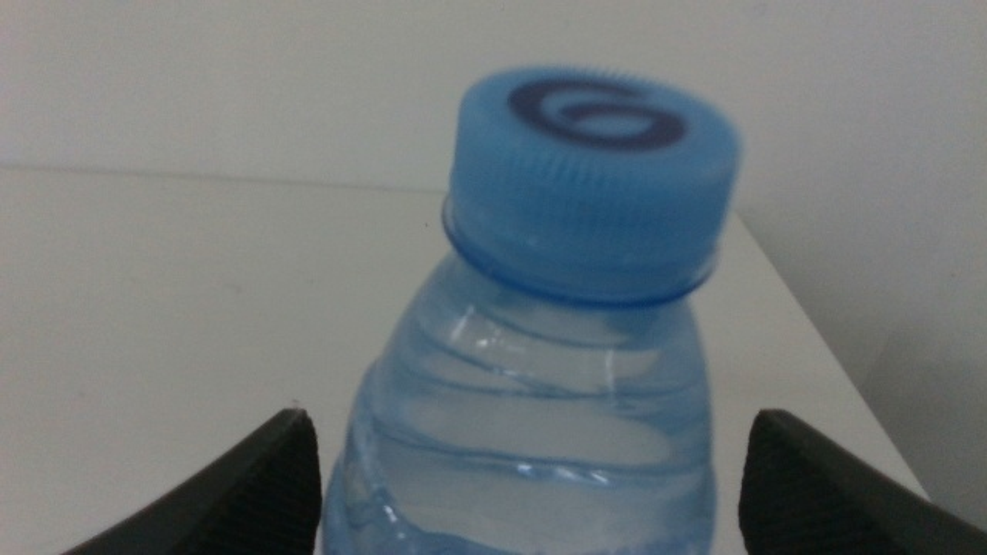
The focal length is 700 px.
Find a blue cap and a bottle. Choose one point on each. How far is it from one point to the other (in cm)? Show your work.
Blue cap: at (594, 167), depth: about 36.8 cm
Bottle: at (526, 449), depth: about 24.4 cm
Offset in the image plane: about 12.7 cm
Depth offset = 36.8 - 24.4 = 12.4 cm
Distance = sqrt(offset in the image plane^2 + depth offset^2) = sqrt(12.7^2 + 12.4^2) = 17.7 cm
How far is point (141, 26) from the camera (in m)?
0.318
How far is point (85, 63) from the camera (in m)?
0.326
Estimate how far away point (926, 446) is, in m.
0.420
